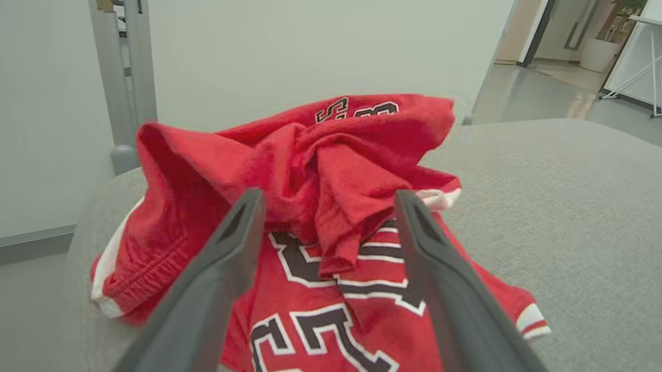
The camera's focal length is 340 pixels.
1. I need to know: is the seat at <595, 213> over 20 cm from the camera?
Yes
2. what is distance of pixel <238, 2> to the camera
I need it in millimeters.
Its depth is about 551 mm.
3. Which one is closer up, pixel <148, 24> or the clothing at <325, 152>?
Pretty sure it's the clothing at <325, 152>.
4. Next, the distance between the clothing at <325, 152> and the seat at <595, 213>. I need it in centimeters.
About 37.0 cm.
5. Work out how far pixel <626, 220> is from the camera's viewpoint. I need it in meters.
About 0.381 m from the camera.
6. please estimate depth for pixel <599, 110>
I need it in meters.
Approximately 2.435 m.
